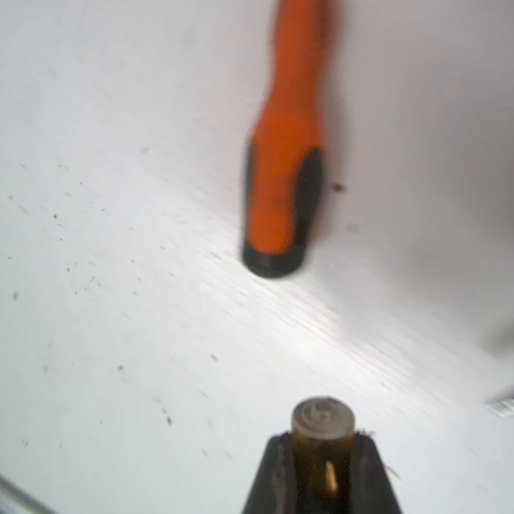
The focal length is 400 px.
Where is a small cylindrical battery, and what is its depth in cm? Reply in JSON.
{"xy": [321, 418], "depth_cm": 7.9}
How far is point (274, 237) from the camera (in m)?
0.12
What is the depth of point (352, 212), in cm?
14.2
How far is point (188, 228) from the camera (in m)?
0.15
